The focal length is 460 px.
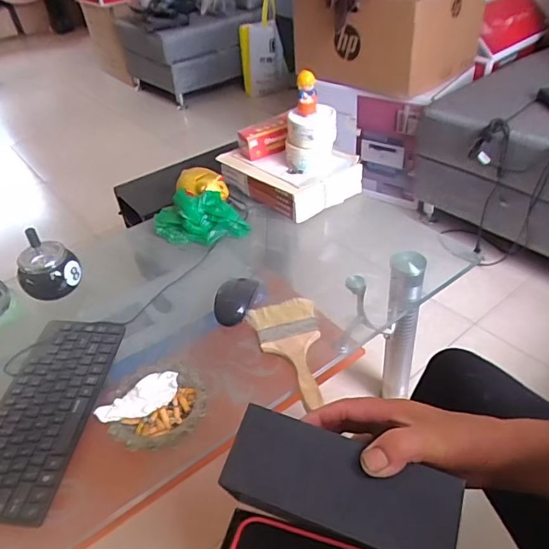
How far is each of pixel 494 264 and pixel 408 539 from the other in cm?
124.6

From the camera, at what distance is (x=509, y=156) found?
121.7 cm

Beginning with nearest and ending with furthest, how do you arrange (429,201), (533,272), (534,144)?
(534,144) → (533,272) → (429,201)

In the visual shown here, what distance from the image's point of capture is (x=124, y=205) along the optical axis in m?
1.141

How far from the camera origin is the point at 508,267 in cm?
135.6

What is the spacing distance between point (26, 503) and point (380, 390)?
806mm

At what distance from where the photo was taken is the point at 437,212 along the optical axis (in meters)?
1.541

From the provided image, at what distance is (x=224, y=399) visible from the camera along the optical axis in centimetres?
83.9

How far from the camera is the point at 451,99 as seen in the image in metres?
1.397

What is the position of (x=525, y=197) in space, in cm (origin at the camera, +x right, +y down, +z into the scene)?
(66.8, -20.5, 123.4)

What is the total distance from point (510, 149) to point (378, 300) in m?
0.731

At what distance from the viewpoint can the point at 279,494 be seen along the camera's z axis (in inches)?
11.93

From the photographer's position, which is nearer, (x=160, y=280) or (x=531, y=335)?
(x=160, y=280)

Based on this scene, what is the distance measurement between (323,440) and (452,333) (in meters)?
1.023

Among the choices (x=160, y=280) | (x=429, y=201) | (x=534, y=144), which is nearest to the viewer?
(x=160, y=280)

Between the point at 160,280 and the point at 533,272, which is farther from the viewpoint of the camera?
the point at 533,272

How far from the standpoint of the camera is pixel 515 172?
1.222 m

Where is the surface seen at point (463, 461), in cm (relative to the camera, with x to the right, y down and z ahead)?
(12.8, 12.7, 31.6)

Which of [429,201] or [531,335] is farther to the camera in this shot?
[429,201]

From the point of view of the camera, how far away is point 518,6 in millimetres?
1734

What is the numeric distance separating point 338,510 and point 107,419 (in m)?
0.366

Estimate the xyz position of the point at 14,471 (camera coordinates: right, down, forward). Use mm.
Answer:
(-308, 235, 552)
